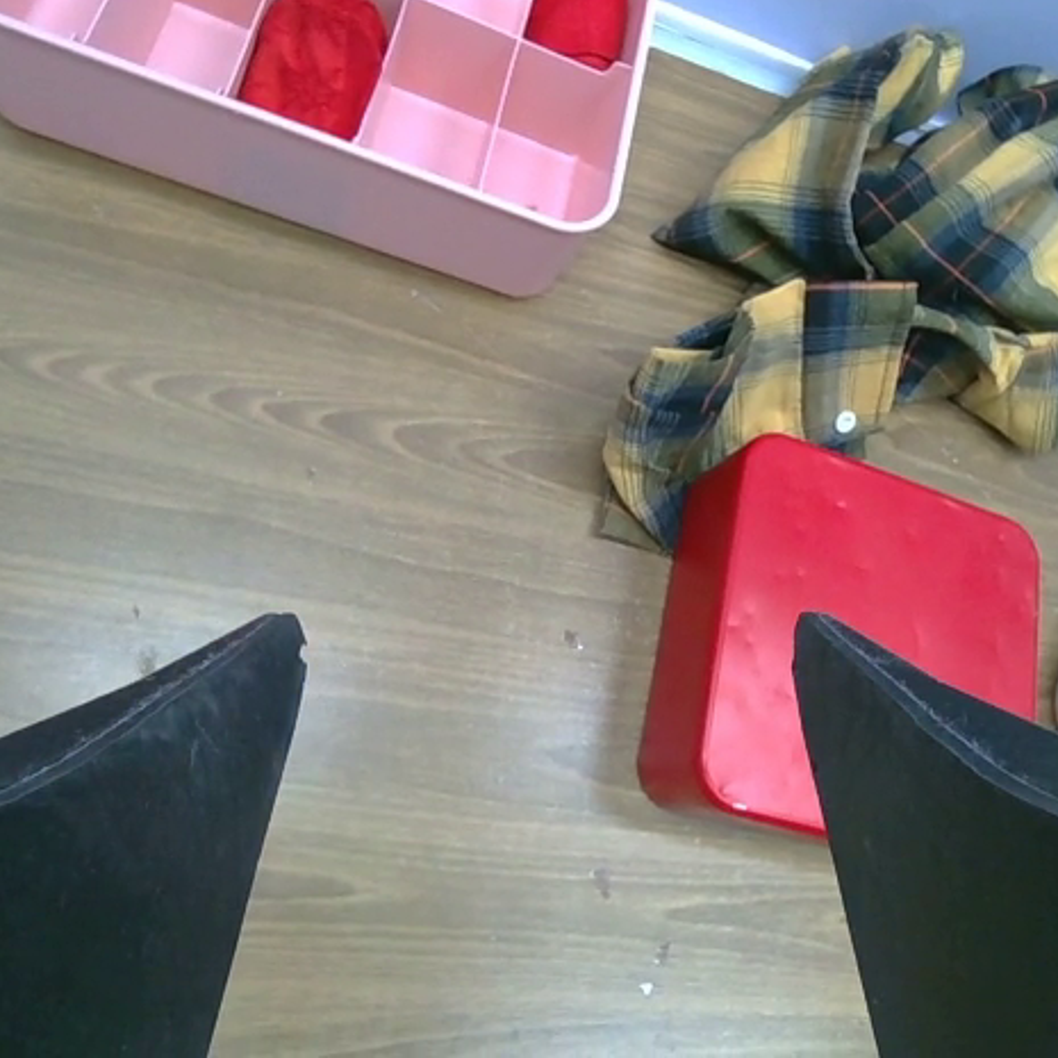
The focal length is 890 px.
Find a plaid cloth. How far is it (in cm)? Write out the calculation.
Pixel: (954, 262)
Edges: (886, 42), (982, 417)
Span in the image = sqrt((982 - 886)**2 + (417 - 42)**2) = 387 px
Real span ~ 23.2 cm
Depth = focal length * real span / span in the image = 890 * 23.2 / 387 = 53.4 cm
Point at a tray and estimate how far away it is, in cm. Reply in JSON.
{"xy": [524, 183], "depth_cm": 50.7}
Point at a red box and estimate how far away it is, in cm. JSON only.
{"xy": [792, 529], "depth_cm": 42.7}
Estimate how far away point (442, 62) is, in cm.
47.8
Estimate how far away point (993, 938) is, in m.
0.078
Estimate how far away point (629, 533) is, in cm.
46.8
